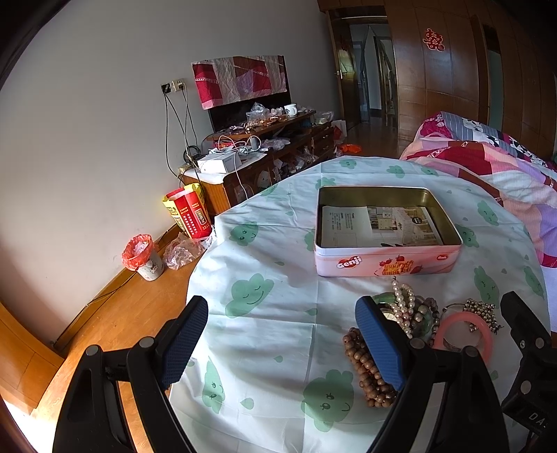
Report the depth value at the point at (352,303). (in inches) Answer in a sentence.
The point at (352,303) is at a depth of 9 inches.

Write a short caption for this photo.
A black gripper reaches over a bed where an open tin sits beside a pile of beaded jewellery.

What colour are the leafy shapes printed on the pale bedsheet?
The printed shapes are green.

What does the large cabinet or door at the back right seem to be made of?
Dark brown wood

